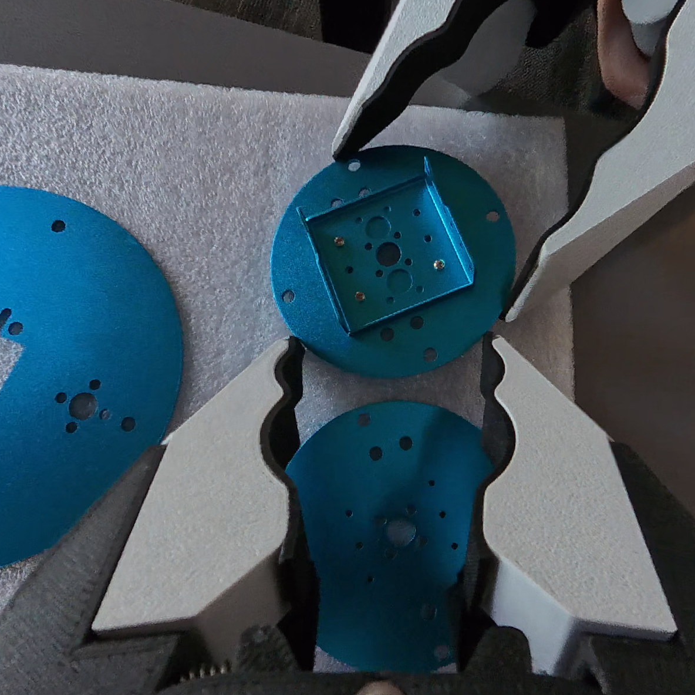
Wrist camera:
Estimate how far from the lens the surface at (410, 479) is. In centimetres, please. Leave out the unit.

14.2

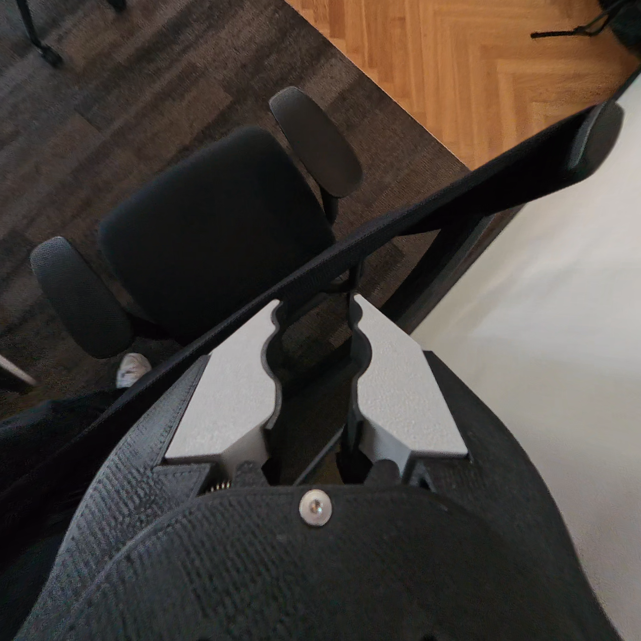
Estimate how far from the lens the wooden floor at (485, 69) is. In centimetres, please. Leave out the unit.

121.1

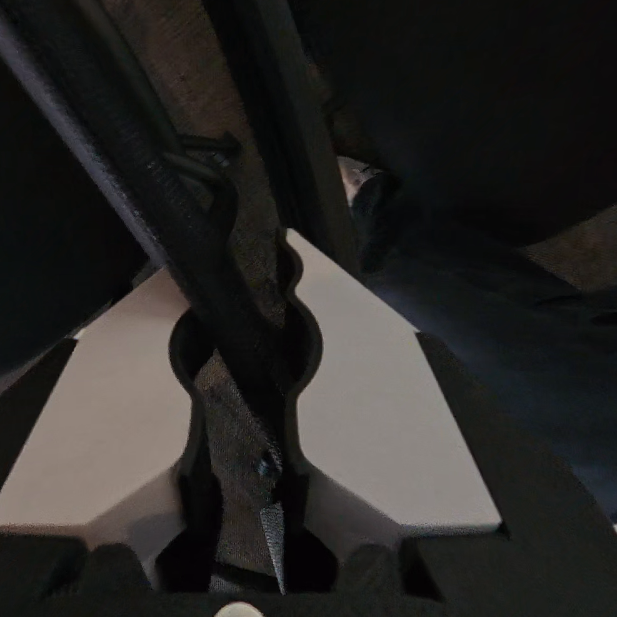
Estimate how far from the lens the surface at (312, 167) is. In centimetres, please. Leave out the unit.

16.0

